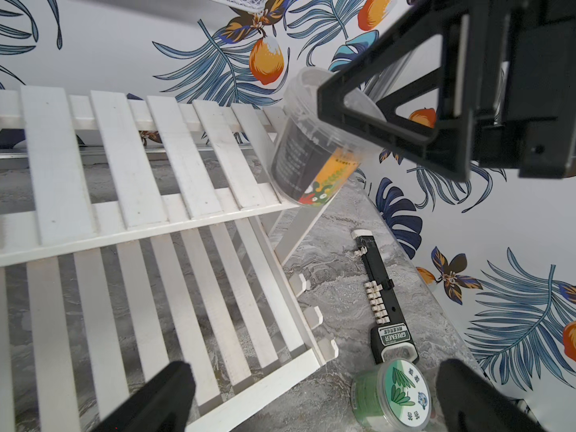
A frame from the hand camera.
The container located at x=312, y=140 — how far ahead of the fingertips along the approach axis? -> 0.110 metres
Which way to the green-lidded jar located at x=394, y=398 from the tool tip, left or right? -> right
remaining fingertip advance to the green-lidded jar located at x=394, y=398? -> 0.162 metres
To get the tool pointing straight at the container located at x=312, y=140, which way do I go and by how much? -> left 0.002 metres and up 0.056 metres
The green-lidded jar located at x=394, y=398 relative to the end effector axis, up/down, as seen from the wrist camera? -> down 0.271 metres
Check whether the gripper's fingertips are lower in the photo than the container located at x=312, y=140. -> yes
